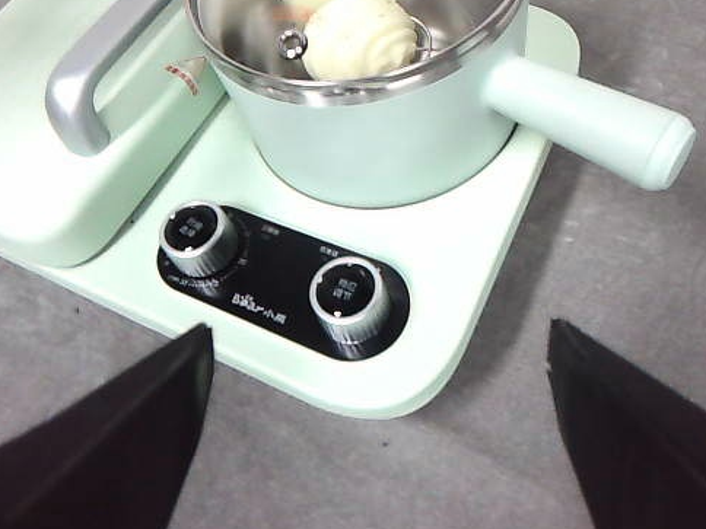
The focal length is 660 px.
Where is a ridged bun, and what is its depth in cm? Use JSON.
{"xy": [358, 40], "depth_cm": 31.0}
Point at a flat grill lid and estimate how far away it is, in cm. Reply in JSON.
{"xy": [0, 130], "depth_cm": 35.5}
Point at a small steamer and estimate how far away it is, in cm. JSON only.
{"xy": [382, 130], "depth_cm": 27.9}
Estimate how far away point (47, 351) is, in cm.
37.6
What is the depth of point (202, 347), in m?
0.114
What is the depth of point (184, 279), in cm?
32.2
